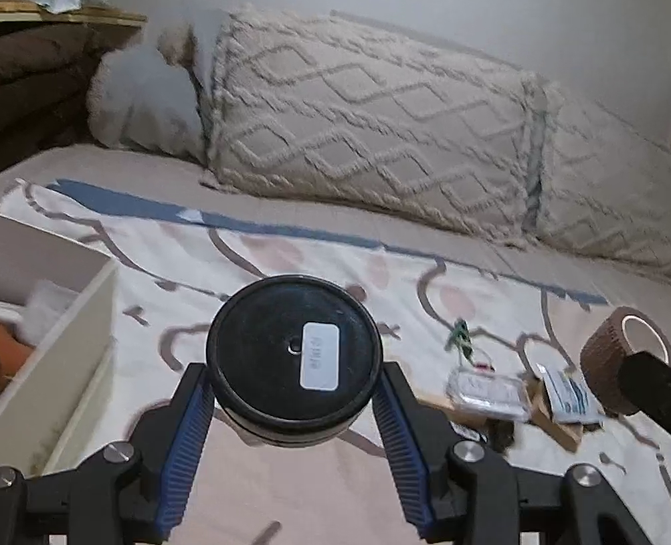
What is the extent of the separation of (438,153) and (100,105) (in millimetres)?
677

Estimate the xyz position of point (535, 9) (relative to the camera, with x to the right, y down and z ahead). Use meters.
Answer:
(0.659, -0.814, 0.991)

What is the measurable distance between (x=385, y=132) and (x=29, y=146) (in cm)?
67.1

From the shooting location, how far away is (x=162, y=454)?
76 millimetres

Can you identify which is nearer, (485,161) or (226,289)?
(226,289)

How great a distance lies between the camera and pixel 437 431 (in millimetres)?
88

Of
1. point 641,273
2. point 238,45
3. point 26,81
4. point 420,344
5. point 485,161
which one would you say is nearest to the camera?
point 420,344

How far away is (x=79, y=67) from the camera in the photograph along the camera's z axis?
62.3 centimetres

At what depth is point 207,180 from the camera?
71.4 cm

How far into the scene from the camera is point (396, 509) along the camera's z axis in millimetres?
241

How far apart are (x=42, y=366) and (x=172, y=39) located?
0.884m

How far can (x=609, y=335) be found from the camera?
135mm

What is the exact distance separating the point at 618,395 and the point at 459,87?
0.752m

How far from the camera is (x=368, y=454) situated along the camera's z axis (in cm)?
28.0

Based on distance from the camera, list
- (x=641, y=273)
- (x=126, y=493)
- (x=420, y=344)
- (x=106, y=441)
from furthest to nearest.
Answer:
1. (x=641, y=273)
2. (x=420, y=344)
3. (x=106, y=441)
4. (x=126, y=493)

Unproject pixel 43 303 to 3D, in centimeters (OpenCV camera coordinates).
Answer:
(-17.6, 2.0, 20.3)

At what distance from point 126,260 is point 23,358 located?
26.1 centimetres

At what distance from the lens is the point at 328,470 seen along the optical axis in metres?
0.262

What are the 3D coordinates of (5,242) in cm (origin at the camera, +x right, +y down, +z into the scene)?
(-22.9, -2.1, 21.9)

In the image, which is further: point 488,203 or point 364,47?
point 488,203

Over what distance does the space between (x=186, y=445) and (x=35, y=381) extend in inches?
4.42

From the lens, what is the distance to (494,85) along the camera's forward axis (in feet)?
2.464

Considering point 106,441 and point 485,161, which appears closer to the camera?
point 106,441
